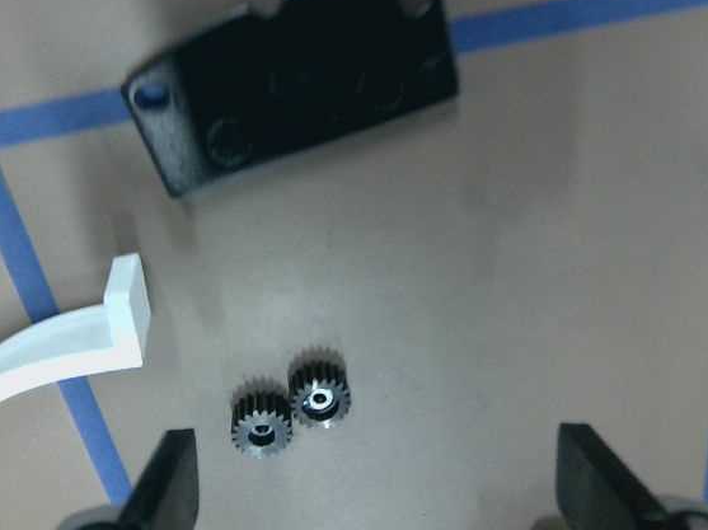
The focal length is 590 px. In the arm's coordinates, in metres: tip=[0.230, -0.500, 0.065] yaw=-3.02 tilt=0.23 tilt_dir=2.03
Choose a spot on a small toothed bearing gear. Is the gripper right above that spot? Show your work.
Small toothed bearing gear: pixel (319, 390)
Going straight down, the gripper lands at: (352, 346)
Offset right in the image ≈ -0.013 m
Offset up in the image ≈ -0.013 m
Image right, in the arm's axes = (cos(yaw), sin(yaw)) = (cos(-3.02), sin(-3.02)) = (-0.993, -0.121)
Image up, in the arm's axes = (-sin(yaw), cos(yaw)) = (0.121, -0.993)
Move = offset right * image right + offset up * image up = -0.013 * (-0.993, -0.121) + (-0.013) * (0.121, -0.993) = (0.011, 0.014) m
Target = tip + move = (0.230, -0.500) + (0.011, 0.014) = (0.241, -0.486) m
Distance to move = sqrt(0.011^2 + 0.014^2) = 0.018 m
Lined up (within 0.02 m)? 0.018 < 0.02, so yes
